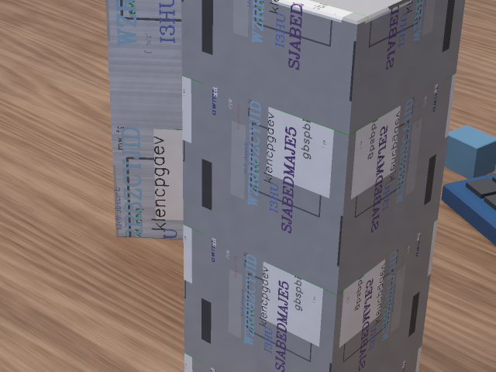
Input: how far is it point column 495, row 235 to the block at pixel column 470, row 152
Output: 0.083 meters.
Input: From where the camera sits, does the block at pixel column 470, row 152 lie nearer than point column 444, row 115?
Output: No.
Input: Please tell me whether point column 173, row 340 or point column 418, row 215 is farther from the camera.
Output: Point column 173, row 340.
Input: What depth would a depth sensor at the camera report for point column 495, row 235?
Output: 0.598 meters.
